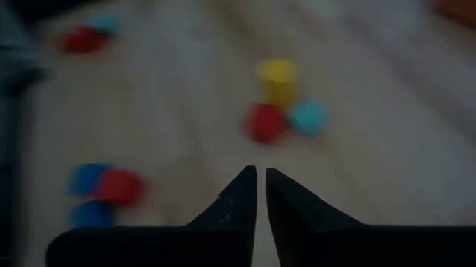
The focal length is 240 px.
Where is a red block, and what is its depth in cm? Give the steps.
Location: (120, 190)
Edge pixels: (100, 181), (141, 193)
Span in the image = √((141 - 100)² + (193 - 181)²) = 43 px
Real span ≈ 4.1 cm
Depth = focal length × real span / span in the image = 240 × 4.1 / 43 = 22.9 cm
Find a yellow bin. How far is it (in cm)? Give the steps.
Location: (277, 70)
Edge pixels: (276, 58), (278, 105)
Span in the image = √((278 - 276)² + (105 - 58)²) = 47 px
Real span ≈ 4.6 cm
Depth = focal length × real span / span in the image = 240 × 4.6 / 47 = 23.5 cm
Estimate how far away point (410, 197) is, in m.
0.213
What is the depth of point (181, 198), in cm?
24.8
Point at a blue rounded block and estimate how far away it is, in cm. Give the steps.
Location: (308, 114)
Edge pixels: (296, 105), (321, 130)
Span in the image = √((321 - 296)² + (130 - 105)²) = 35 px
Real span ≈ 3.8 cm
Depth = focal length × real span / span in the image = 240 × 3.8 / 35 = 26.1 cm
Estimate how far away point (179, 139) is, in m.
0.283
